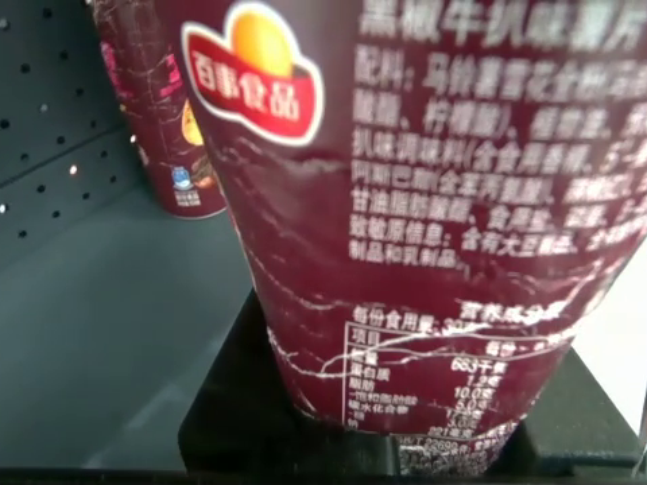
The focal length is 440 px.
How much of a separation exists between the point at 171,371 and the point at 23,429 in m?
0.07

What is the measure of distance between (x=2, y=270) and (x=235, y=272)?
0.492ft

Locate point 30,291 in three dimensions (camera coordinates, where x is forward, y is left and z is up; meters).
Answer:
(0.288, 0.187, -0.032)

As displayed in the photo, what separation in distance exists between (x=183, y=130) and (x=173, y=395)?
0.541 ft

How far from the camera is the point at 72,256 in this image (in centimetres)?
31.1

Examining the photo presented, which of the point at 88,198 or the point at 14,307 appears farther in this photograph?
the point at 88,198

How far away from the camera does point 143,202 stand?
354 mm

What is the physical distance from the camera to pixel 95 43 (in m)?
0.29

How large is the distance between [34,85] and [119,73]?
5.9 centimetres

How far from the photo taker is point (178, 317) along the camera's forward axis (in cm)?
28.6

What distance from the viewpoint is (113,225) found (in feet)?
1.09

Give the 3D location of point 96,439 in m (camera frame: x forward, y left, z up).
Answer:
(0.231, 0.117, -0.103)

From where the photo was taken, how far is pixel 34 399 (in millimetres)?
241

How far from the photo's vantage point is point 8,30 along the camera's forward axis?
0.824 feet

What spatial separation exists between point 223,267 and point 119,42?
151 millimetres

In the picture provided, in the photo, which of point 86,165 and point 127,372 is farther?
point 86,165

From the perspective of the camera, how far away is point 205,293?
30.1 cm

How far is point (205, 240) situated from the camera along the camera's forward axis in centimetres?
33.3

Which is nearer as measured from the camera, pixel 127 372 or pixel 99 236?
pixel 127 372

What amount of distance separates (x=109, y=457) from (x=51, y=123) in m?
0.21

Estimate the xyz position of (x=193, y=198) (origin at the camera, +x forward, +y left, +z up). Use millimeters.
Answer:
(334, 96, 33)
